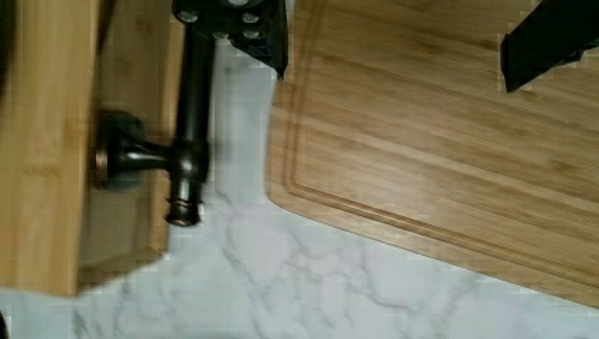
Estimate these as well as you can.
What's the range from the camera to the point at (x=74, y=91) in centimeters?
25.0 centimeters.
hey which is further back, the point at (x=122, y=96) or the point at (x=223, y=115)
The point at (x=223, y=115).
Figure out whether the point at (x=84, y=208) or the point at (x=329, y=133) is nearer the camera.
The point at (x=84, y=208).
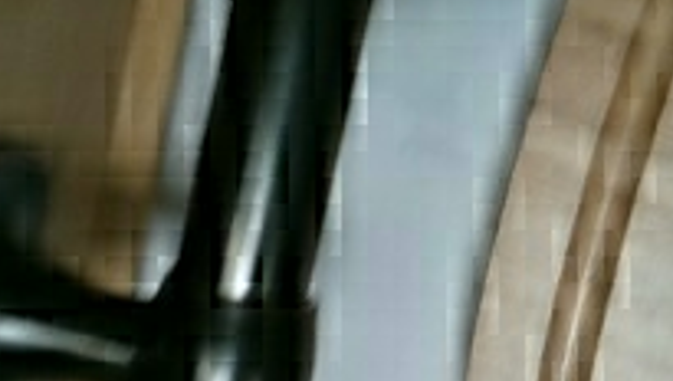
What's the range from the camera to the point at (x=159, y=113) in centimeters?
23.3 centimeters.
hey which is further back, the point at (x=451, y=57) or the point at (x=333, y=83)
The point at (x=451, y=57).
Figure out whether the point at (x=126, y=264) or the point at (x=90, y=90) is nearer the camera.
The point at (x=90, y=90).
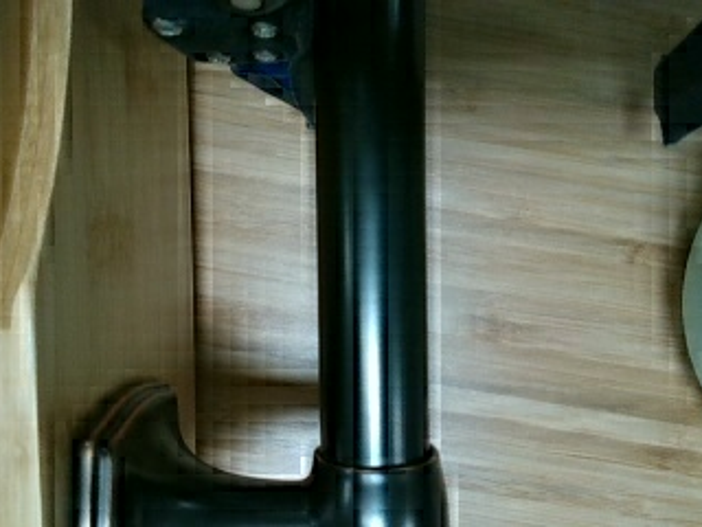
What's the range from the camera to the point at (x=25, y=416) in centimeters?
10.1 centimeters.
